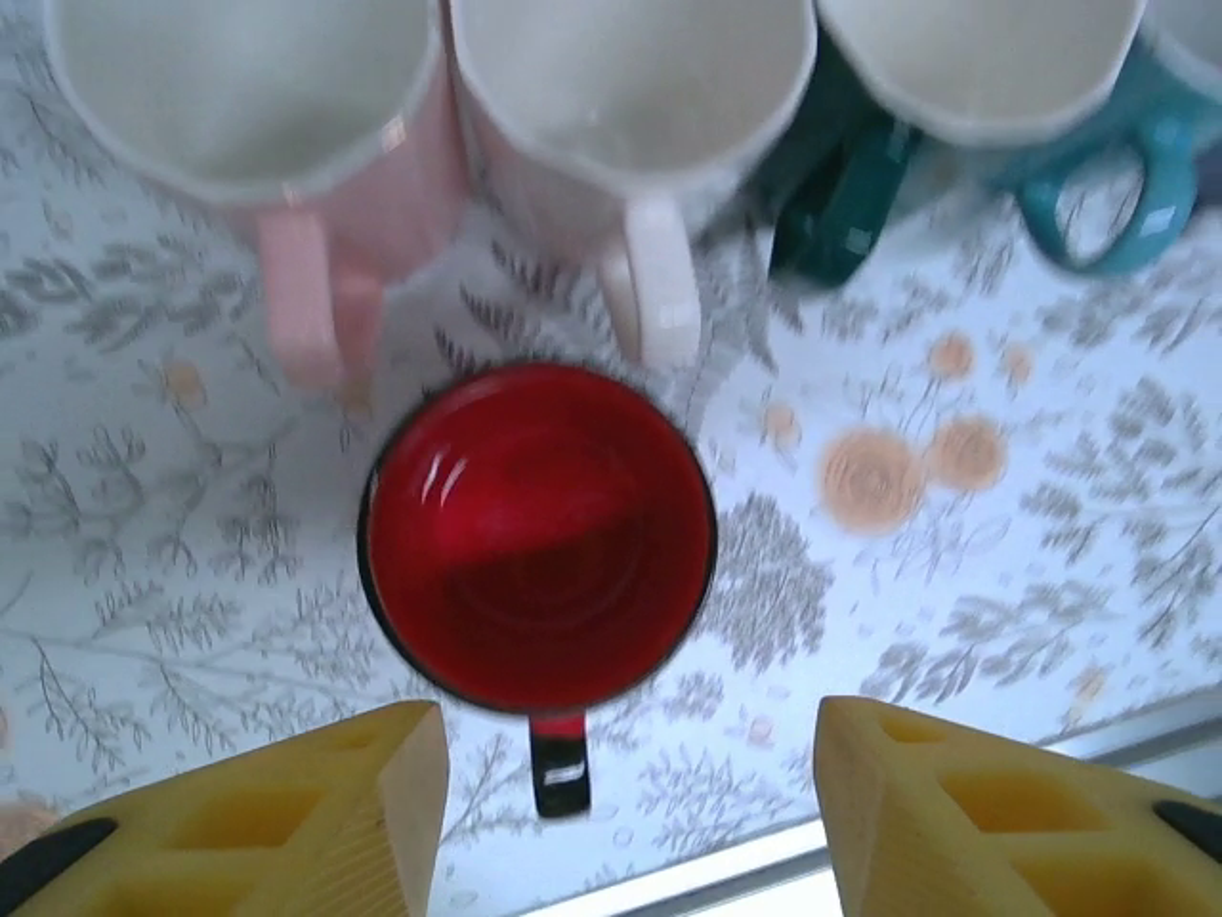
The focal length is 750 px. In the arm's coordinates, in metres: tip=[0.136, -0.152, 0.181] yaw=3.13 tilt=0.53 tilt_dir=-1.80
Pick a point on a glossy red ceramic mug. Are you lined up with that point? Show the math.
Glossy red ceramic mug: at (539, 535)
Where the gripper would land: (567, 591)
Offset right in the picture ≈ -0.010 m
Offset up in the picture ≈ 0.019 m
Picture right, in the arm's axes = (cos(yaw), sin(yaw)) = (cos(3.13), sin(3.13)) = (-1.000, 0.012)
Picture up, in the arm's axes = (-sin(yaw), cos(yaw)) = (-0.012, -1.000)
Move = offset right × picture right + offset up × picture up = -0.010 × (-1.000, 0.012) + 0.019 × (-0.012, -1.000) = (0.010, -0.019) m
New position = tip + move = (0.136, -0.152) + (0.010, -0.019) = (0.146, -0.171) m
Length of the move = √(0.010² + (-0.019)²) = 0.021 m
Lined up (within 0.02 m)? 0.021 ≥ 0.02, so no
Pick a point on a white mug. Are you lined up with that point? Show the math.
White mug: at (631, 96)
Where the gripper would land: (567, 591)
Offset right in the picture ≈ 0.022 m
Offset up in the picture ≈ 0.170 m
Picture right, in the arm's axes = (cos(yaw), sin(yaw)) = (cos(3.13), sin(3.13)) = (-1.000, 0.012)
Picture up, in the arm's axes = (-sin(yaw), cos(yaw)) = (-0.012, -1.000)
Move = offset right × picture right + offset up × picture up = 0.022 × (-1.000, 0.012) + 0.170 × (-0.012, -1.000) = (-0.024, -0.170) m
New position = tip + move = (0.136, -0.152) + (-0.024, -0.170) = (0.112, -0.322) m
Length of the move = √((-0.024)² + (-0.170)²) = 0.172 m
Lined up (within 0.02 m)? 0.172 ≥ 0.02, so no
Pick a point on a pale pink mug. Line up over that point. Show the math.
Pale pink mug: at (249, 115)
Where the gripper would land: (567, 591)
Offset right in the picture ≈ -0.097 m
Offset up in the picture ≈ 0.147 m
Picture right, in the arm's axes = (cos(yaw), sin(yaw)) = (cos(3.13), sin(3.13)) = (-1.000, 0.012)
Picture up, in the arm's axes = (-sin(yaw), cos(yaw)) = (-0.012, -1.000)
Move = offset right × picture right + offset up × picture up = -0.097 × (-1.000, 0.012) + 0.147 × (-0.012, -1.000) = (0.095, -0.148) m
New position = tip + move = (0.136, -0.152) + (0.095, -0.148) = (0.231, -0.300) m
Length of the move = √(0.095² + (-0.148)²) = 0.176 m
Lined up before the move (within 0.02 m)? 0.176 ≥ 0.02, so no
